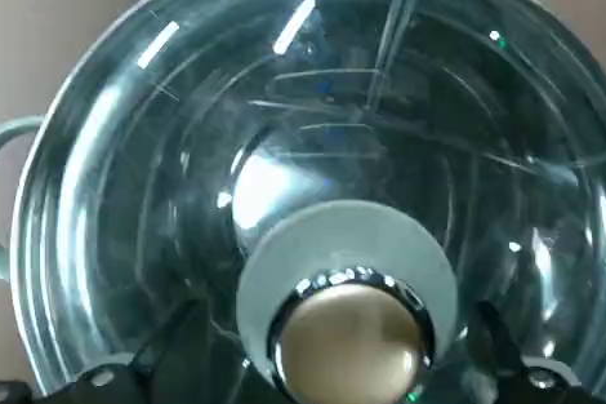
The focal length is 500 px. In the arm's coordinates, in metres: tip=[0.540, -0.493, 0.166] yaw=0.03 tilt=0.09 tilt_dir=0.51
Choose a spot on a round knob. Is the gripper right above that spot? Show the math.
Round knob: pixel (348, 354)
Spot straight below the gripper: (340, 314)
Gap right in the image ≈ 0.001 m
Gap up in the image ≈ 0.003 m
Image right, in the arm's axes = (cos(yaw), sin(yaw)) = (cos(0.03), sin(0.03)) = (1.000, 0.030)
Image up, in the arm's axes = (-sin(yaw), cos(yaw)) = (-0.030, 1.000)
Move = gap right × image right + gap up × image up = 0.001 × (1.000, 0.030) + 0.003 × (-0.030, 1.000) = (0.001, 0.003) m
Target = tip + move = (0.540, -0.493) + (0.001, 0.003) = (0.541, -0.490) m
Length of the move = √(0.001² + 0.003²) = 0.003 m
Lined up (within 0.02 m)? 0.003 < 0.02, so yes
